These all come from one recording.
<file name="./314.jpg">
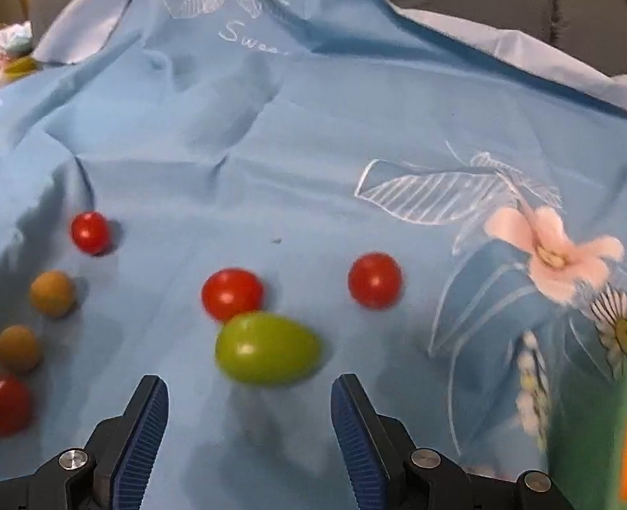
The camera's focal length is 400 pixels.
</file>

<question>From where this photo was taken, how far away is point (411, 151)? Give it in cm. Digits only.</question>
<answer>28.1</answer>
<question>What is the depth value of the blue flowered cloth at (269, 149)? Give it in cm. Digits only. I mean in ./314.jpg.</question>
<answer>24.7</answer>
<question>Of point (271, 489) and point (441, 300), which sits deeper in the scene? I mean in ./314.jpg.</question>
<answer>point (441, 300)</answer>
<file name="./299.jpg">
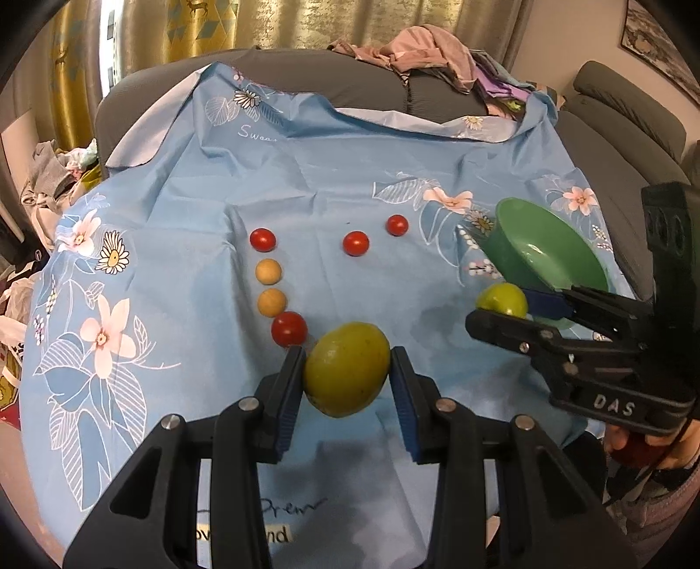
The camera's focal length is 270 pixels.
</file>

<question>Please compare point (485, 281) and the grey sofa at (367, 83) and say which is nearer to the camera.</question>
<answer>point (485, 281)</answer>
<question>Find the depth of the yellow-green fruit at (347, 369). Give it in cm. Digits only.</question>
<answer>9.8</answer>
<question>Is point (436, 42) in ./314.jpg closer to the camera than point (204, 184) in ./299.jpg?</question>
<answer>nope</answer>
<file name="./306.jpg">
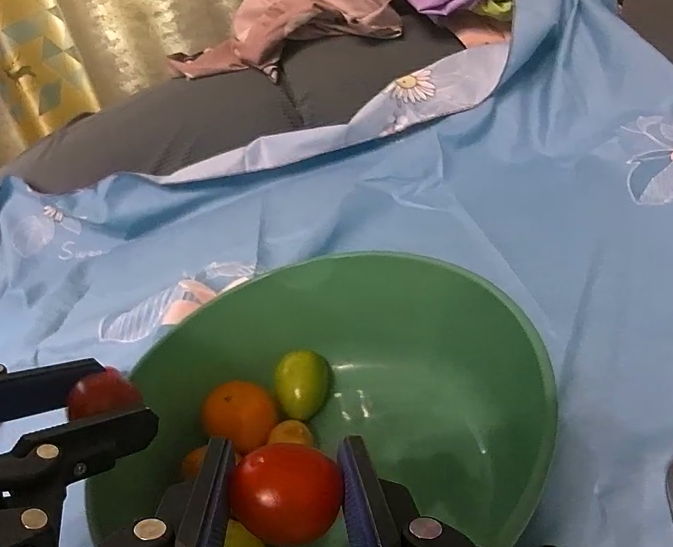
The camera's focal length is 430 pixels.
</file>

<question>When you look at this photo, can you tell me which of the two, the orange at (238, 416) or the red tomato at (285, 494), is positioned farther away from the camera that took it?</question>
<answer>orange</answer>
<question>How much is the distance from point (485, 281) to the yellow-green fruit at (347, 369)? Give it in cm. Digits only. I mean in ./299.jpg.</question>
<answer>24.2</answer>
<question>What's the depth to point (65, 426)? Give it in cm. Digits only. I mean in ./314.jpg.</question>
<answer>14.6</answer>
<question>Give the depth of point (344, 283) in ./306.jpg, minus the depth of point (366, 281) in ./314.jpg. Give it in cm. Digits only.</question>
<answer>5.5</answer>
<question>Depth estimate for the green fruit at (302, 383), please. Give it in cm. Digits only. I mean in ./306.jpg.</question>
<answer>24.0</answer>
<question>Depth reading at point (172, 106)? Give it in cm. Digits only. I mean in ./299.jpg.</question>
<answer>35.3</answer>
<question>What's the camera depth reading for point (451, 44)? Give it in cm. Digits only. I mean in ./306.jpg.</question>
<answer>57.5</answer>
